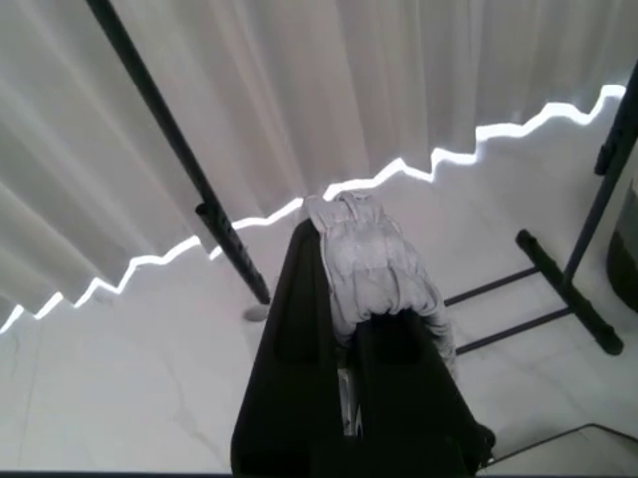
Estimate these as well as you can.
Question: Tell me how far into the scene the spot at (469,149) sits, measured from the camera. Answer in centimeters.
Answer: It's roughly 155.5 cm from the lens.

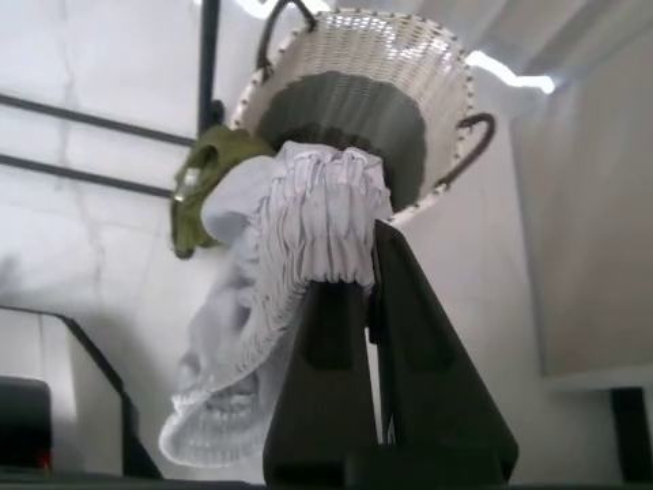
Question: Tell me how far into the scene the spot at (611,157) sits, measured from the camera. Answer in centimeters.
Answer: It's roughly 103.6 cm from the lens.

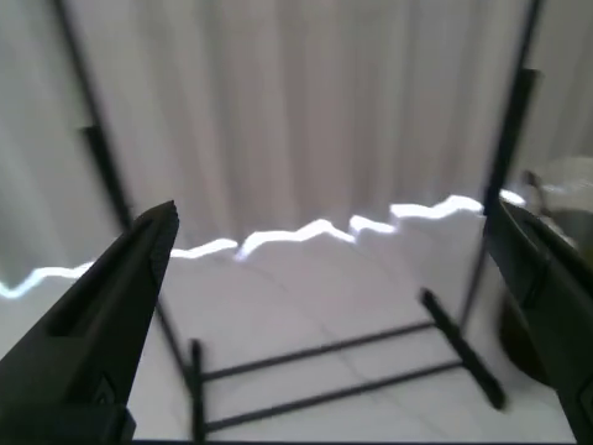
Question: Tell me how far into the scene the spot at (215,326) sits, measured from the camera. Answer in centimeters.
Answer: It's roughly 123.4 cm from the lens.

